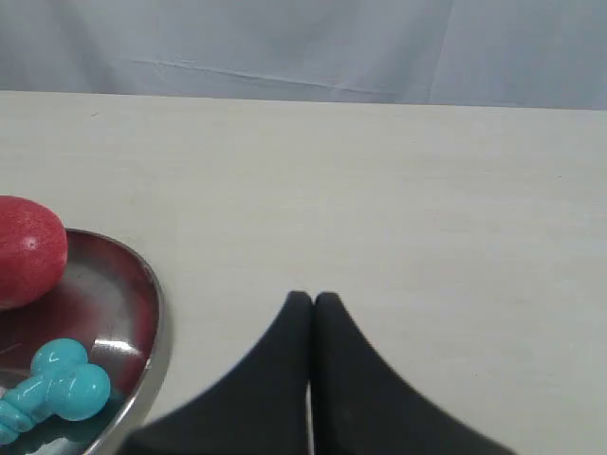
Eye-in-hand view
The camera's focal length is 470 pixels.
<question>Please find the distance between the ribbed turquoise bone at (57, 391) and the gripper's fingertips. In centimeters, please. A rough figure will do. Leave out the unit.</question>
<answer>22</answer>
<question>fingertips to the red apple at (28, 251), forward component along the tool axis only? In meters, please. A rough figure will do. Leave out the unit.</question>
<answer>0.19</answer>
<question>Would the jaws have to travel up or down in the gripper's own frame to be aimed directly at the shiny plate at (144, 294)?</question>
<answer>down</answer>
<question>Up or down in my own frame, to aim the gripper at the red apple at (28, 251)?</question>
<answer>down</answer>
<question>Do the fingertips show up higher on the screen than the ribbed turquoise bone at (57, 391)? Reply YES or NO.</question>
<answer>YES</answer>
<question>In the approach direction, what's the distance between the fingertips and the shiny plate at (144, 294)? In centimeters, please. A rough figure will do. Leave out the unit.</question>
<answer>21</answer>
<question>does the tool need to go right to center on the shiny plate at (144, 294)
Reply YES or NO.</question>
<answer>NO</answer>
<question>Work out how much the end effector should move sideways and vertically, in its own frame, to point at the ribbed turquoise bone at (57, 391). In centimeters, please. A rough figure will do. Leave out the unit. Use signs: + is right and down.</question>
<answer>(-14, 12)</answer>
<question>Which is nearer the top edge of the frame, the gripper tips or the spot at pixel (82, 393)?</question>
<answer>the gripper tips</answer>
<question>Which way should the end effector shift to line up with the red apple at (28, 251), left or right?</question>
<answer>left</answer>
